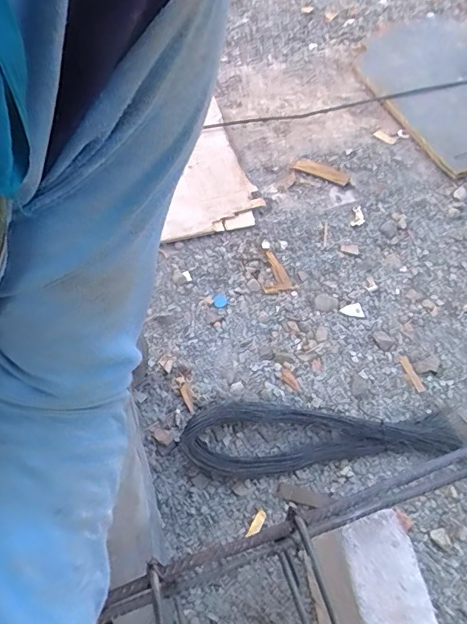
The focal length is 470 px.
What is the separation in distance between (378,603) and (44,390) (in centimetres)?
39.5

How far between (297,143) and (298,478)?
0.78m

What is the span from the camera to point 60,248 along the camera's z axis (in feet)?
0.64

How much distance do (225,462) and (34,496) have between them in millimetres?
497

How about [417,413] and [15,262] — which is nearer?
[15,262]

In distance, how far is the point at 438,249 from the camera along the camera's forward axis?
38.29 inches

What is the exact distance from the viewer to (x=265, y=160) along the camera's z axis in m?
1.09

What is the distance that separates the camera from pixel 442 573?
640 millimetres

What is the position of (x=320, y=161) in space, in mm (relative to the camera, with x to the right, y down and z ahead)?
(201, -346, 1090)

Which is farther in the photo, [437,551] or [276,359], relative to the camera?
[276,359]

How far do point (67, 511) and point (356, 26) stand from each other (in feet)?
5.32

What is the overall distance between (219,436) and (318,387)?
0.606 feet

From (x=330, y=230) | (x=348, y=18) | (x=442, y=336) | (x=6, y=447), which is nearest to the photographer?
(x=6, y=447)

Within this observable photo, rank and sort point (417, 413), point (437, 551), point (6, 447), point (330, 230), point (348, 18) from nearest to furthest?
point (6, 447) < point (437, 551) < point (417, 413) < point (330, 230) < point (348, 18)

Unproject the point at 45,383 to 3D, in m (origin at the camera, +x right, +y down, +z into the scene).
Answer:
(-0.099, 0.037, 0.250)

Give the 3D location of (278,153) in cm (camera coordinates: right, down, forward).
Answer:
(10.5, -36.9, 110.3)

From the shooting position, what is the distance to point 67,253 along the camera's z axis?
198mm

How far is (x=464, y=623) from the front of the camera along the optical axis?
0.61 m

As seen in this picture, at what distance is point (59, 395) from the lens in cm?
26.0

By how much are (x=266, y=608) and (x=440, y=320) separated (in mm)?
562

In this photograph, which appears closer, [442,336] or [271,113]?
[442,336]

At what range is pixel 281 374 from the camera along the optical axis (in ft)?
2.65

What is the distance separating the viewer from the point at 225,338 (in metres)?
0.85
